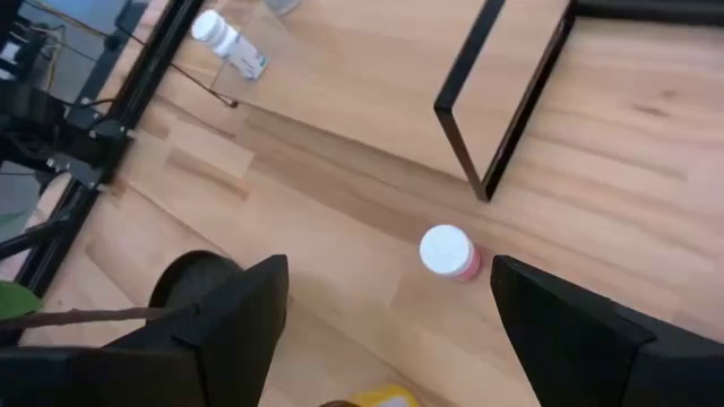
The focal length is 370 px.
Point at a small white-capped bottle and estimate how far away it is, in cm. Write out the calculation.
Position in the image: (212, 29)
Edges: (220, 55), (240, 34)
Apparent size = sqrt((240 - 220)^2 + (55 - 34)^2) = 29 px
Actual size: about 3.5 cm
Distance = focal length * actual size / apparent size = 370 * 3.5 / 29 = 44.7 cm
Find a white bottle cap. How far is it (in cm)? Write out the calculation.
Position in the image: (446, 244)
Edges: (423, 238), (471, 262)
Apparent size = sqrt((471 - 423)^2 + (262 - 238)^2) = 54 px
Actual size: about 4.0 cm
Distance = focal length * actual size / apparent size = 370 * 4.0 / 54 = 27.4 cm
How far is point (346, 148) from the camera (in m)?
0.443
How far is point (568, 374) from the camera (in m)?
0.075
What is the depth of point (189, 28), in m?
0.677
